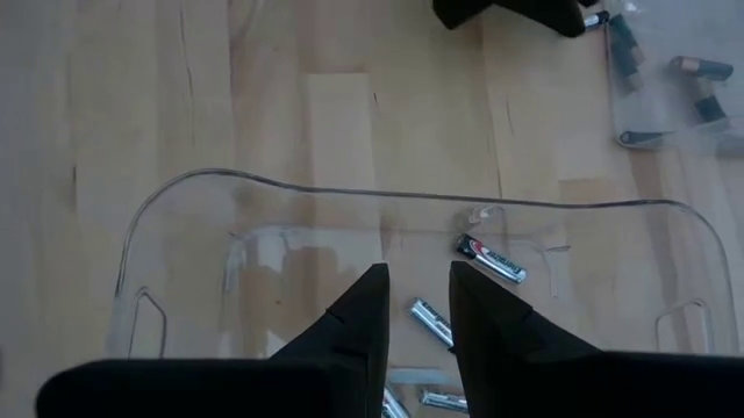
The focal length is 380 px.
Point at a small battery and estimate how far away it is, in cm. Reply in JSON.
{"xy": [496, 265], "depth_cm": 24.9}
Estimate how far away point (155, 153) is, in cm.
23.4
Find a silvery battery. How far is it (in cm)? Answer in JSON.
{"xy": [422, 311], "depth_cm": 23.4}
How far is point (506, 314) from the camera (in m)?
0.071
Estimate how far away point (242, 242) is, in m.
0.235
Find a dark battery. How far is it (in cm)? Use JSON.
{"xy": [699, 67], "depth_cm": 31.4}
